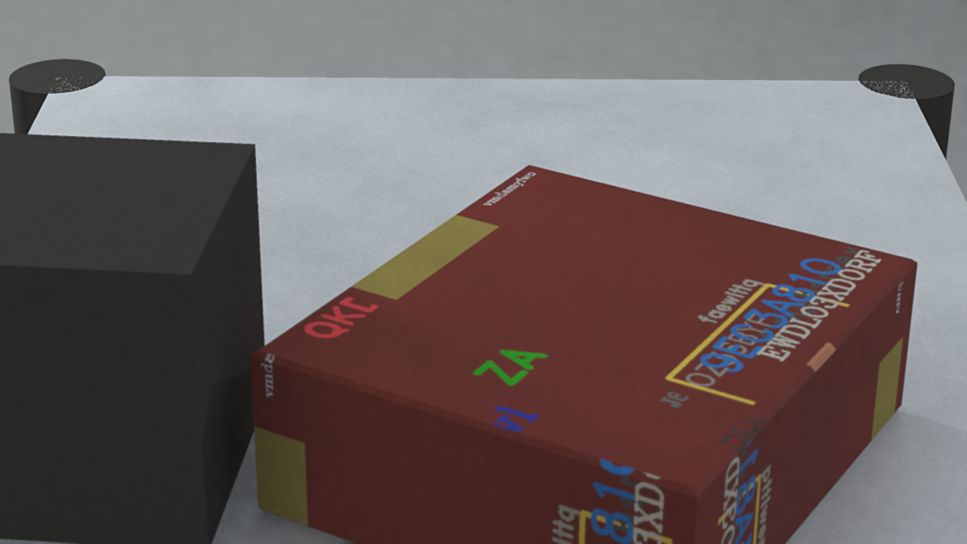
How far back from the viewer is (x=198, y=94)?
0.461 metres

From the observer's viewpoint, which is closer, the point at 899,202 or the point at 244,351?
the point at 244,351

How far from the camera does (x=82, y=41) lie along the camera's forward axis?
3.525m

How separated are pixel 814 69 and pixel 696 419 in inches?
126.47

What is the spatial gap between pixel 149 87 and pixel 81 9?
330.0 cm

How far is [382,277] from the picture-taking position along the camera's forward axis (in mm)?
319

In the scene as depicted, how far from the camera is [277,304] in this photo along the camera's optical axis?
37.1 centimetres

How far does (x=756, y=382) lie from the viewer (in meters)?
0.291

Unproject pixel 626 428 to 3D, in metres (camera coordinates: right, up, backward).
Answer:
(0.019, -0.021, -0.279)

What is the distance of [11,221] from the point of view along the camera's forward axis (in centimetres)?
29.5

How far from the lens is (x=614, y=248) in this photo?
1.079ft

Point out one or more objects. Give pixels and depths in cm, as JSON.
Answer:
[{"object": "box", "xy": [584, 377], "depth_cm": 29.2}]

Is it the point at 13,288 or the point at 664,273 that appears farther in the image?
the point at 664,273

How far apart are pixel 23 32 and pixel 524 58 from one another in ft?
2.872

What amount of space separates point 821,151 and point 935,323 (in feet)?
0.253

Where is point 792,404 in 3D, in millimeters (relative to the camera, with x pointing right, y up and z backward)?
(44, -19, -290)

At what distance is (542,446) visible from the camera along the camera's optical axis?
27.6cm

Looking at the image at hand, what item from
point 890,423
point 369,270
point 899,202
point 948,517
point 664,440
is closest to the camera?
point 664,440
